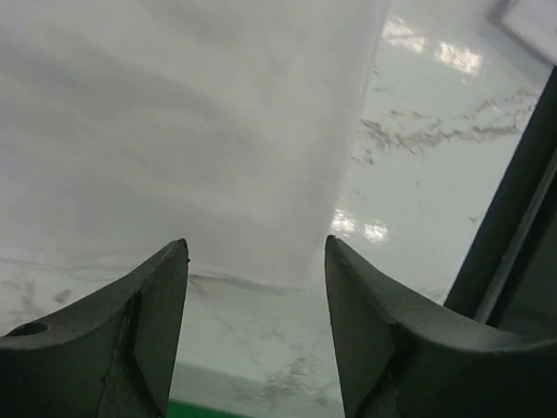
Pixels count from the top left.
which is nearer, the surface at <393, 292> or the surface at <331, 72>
the surface at <393, 292>

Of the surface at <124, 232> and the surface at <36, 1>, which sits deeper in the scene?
the surface at <124, 232>

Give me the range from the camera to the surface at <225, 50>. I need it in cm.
20.7 centimeters

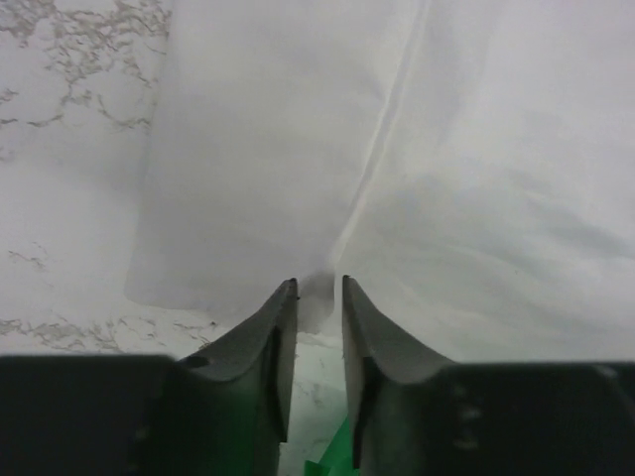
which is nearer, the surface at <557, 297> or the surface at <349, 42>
the surface at <349, 42>

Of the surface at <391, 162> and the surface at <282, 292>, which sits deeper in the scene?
the surface at <391, 162>

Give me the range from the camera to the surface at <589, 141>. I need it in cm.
16.4 centimeters

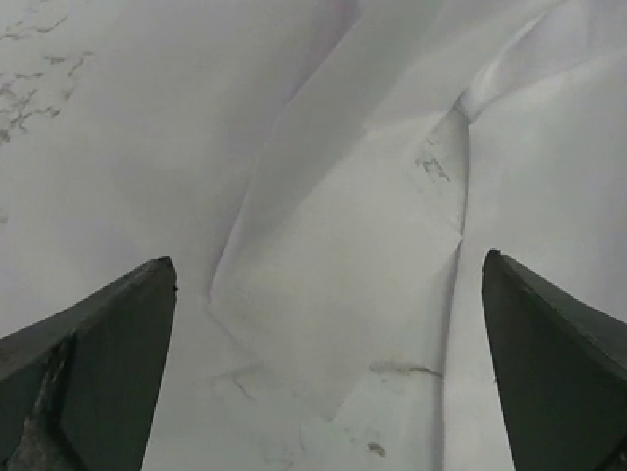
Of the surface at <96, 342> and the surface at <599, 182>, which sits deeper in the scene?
the surface at <599, 182>

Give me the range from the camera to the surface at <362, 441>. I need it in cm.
24.2 centimeters

